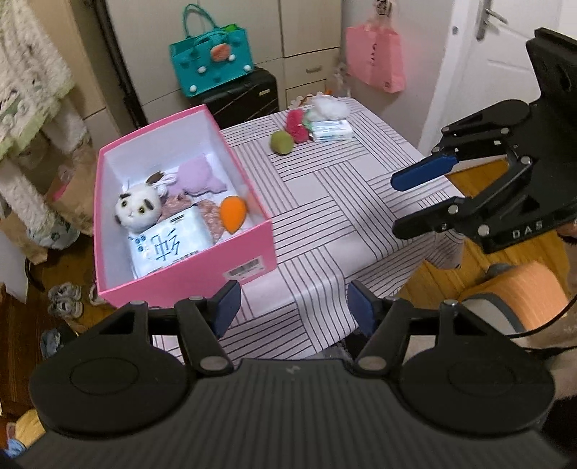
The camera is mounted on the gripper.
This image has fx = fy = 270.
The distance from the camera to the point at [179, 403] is 1.6 inches.
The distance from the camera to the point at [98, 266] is 9.4 inches.
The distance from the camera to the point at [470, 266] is 39.9 inches.
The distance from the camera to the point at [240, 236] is 10.2 inches.
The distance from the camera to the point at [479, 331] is 2.6 inches.
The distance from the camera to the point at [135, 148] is 15.8 inches.
